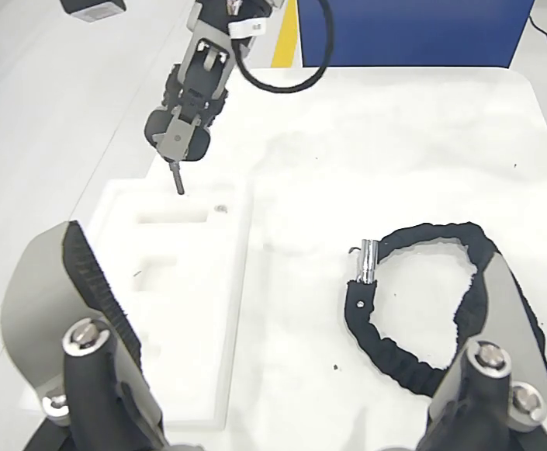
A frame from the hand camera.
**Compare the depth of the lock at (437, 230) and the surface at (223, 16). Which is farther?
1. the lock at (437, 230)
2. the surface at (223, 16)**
1

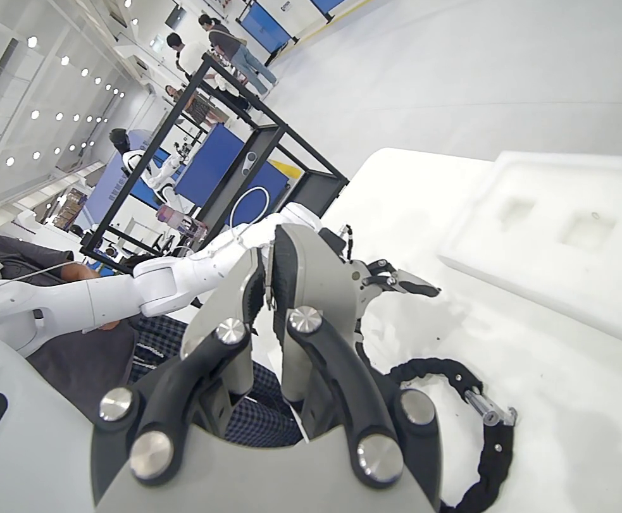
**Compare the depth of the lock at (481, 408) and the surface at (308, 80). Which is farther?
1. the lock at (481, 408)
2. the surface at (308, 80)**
2

